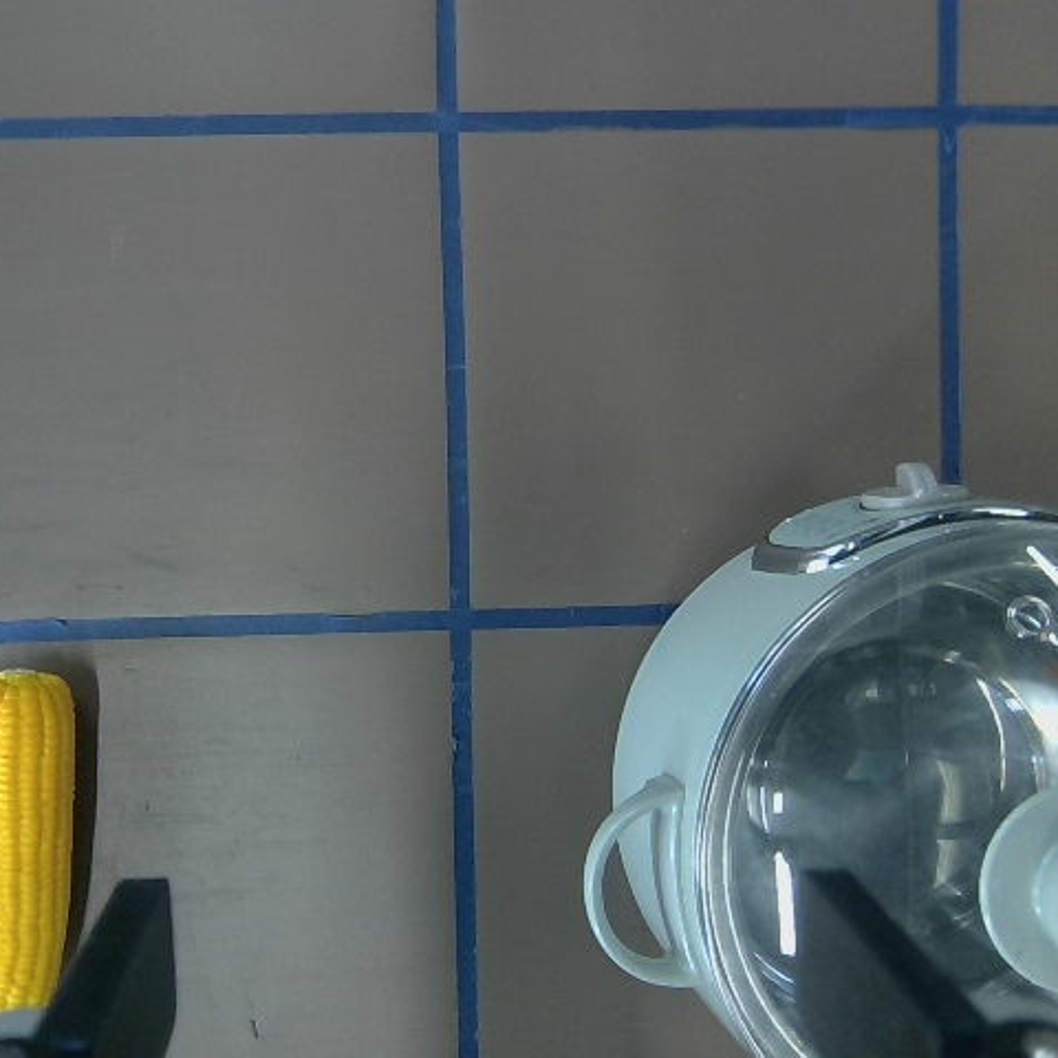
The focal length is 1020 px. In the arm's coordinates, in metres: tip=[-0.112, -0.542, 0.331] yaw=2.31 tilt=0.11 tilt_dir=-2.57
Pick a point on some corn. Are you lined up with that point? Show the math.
Corn: at (18, 838)
Where the gripper would land: (411, 653)
Offset right in the picture ≈ -0.172 m
Offset up in the picture ≈ -0.073 m
Picture right, in the arm's axes = (cos(yaw), sin(yaw)) = (cos(2.31), sin(2.31)) = (-0.674, 0.739)
Picture up, in the arm's axes = (-sin(yaw), cos(yaw)) = (-0.739, -0.674)
Move = offset right * picture right + offset up * picture up = -0.172 * (-0.674, 0.739) + (-0.073) * (-0.739, -0.674) = (0.170, -0.078) m
New position = tip + move = (-0.112, -0.542) + (0.170, -0.078) = (0.058, -0.620) m
Length of the move = sqrt(0.170^2 + (-0.078)^2) = 0.187 m
Lined up (within 0.02 m)? 0.187 >= 0.02, so no
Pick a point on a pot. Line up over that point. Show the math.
Pot: at (677, 730)
Where the gripper would land: (411, 653)
Offset right in the picture ≈ 0.099 m
Offset up in the picture ≈ -0.019 m
Picture right, in the arm's axes = (cos(yaw), sin(yaw)) = (cos(2.31), sin(2.31)) = (-0.674, 0.739)
Picture up, in the arm's axes = (-sin(yaw), cos(yaw)) = (-0.739, -0.674)
Move = offset right * picture right + offset up * picture up = 0.099 * (-0.674, 0.739) + (-0.019) * (-0.739, -0.674) = (-0.053, 0.086) m
New position = tip + move = (-0.112, -0.542) + (-0.053, 0.086) = (-0.165, -0.456) m
Length of the move = sqrt((-0.053)^2 + 0.086^2) = 0.101 m
Lined up already (within 0.02 m)? 0.101 >= 0.02, so no
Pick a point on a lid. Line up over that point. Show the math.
Lid: at (887, 772)
Where the gripper would land: (411, 653)
Offset right in the picture ≈ 0.200 m
Offset up in the picture ≈ -0.045 m
Picture right, in the arm's axes = (cos(yaw), sin(yaw)) = (cos(2.31), sin(2.31)) = (-0.674, 0.739)
Picture up, in the arm's axes = (-sin(yaw), cos(yaw)) = (-0.739, -0.674)
Move = offset right * picture right + offset up * picture up = 0.200 * (-0.674, 0.739) + (-0.045) * (-0.739, -0.674) = (-0.102, 0.178) m
New position = tip + move = (-0.112, -0.542) + (-0.102, 0.178) = (-0.214, -0.364) m
Length of the move = sqrt((-0.102)^2 + 0.178^2) = 0.205 m
Lined up already (within 0.02 m)? 0.205 >= 0.02, so no
